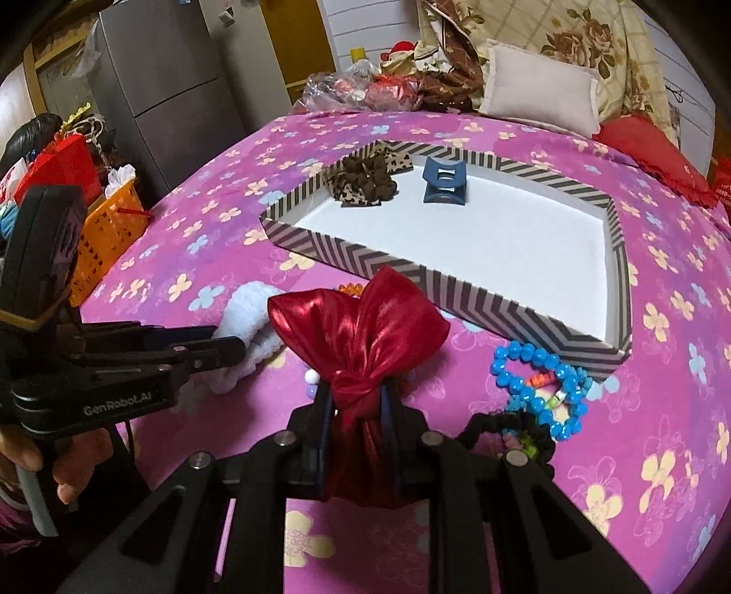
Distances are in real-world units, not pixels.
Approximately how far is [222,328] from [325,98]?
35.09 inches

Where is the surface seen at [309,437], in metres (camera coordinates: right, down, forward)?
(-0.013, 0.037, 0.076)

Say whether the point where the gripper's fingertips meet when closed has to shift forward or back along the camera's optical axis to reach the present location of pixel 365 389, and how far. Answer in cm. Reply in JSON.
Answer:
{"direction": "back", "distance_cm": 2.4}

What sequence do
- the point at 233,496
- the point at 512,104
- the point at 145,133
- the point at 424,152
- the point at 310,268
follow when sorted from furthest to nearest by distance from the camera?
the point at 145,133
the point at 512,104
the point at 424,152
the point at 310,268
the point at 233,496

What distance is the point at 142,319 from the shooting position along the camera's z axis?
0.27m

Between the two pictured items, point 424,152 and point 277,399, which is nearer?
point 277,399

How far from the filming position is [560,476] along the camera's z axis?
10.3 centimetres

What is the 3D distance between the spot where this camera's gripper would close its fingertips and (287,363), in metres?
0.08

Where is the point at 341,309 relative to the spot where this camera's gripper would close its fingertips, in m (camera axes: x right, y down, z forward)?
(-0.006, -0.038, -0.009)

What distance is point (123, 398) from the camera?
0.260ft

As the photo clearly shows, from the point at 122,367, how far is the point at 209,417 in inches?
3.72

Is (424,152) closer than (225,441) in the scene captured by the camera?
No

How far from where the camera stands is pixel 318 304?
12.1cm

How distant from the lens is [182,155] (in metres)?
0.99

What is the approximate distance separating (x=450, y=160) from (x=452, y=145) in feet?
0.34

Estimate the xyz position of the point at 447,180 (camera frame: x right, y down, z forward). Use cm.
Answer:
(10.8, -15.2, 28.3)

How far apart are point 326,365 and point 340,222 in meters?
0.21

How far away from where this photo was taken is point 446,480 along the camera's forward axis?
5.6 centimetres

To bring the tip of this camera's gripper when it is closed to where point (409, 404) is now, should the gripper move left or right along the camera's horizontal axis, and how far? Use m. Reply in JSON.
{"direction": "right", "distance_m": 0.032}

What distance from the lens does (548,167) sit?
31.2 cm

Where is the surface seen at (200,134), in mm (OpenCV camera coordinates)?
(-744, -874, 1013)

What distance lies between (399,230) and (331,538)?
25.2 cm

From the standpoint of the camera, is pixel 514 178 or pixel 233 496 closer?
pixel 233 496

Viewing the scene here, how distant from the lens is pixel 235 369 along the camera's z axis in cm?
17.4

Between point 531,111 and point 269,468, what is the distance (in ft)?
3.17

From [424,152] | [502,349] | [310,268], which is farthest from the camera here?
[424,152]

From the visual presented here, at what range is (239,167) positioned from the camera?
1.797ft
